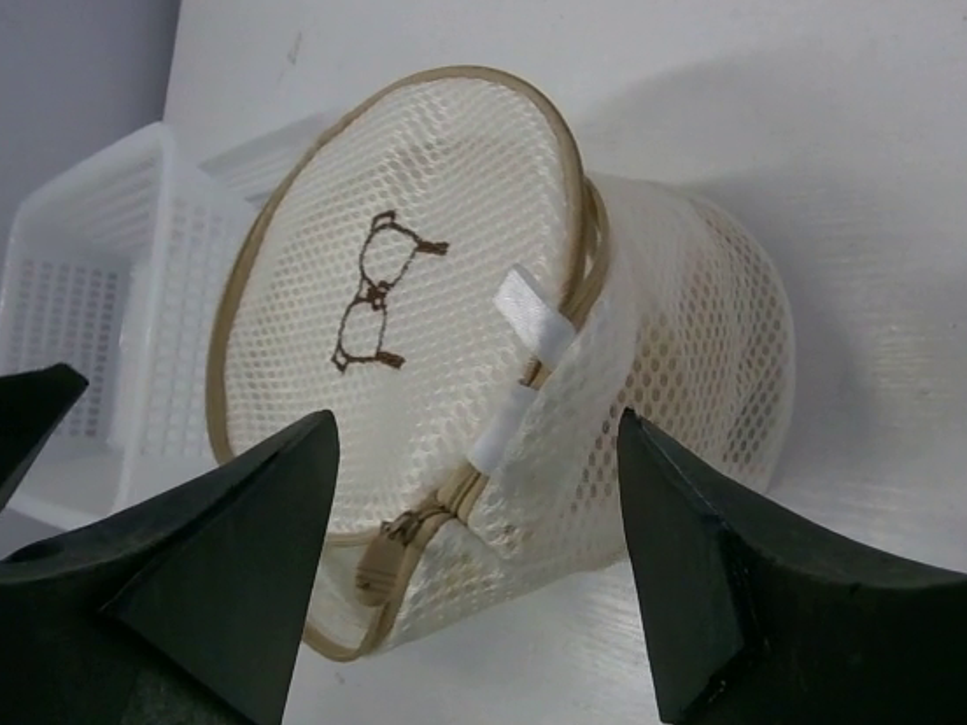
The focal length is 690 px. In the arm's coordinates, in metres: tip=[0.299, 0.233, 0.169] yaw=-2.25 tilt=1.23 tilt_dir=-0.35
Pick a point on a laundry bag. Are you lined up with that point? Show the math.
Laundry bag: pixel (447, 288)
Going straight down, the gripper lands at: (520, 436)
Gap right in the picture ≈ -0.034 m
Gap up in the picture ≈ 0.045 m
Picture right, in the arm's axes = (cos(yaw), sin(yaw)) = (cos(-2.25), sin(-2.25)) = (-0.628, -0.778)
Picture up, in the arm's axes = (-sin(yaw), cos(yaw)) = (0.778, -0.628)
Move = gap right × picture right + gap up × picture up = -0.034 × (-0.628, -0.778) + 0.045 × (0.778, -0.628) = (0.056, -0.002) m
New position = tip + move = (0.299, 0.233) + (0.056, -0.002) = (0.355, 0.231) m
Length of the move = √(0.056² + (-0.002)²) = 0.056 m
Lined up (within 0.02 m)? 0.056 ≥ 0.02, so no
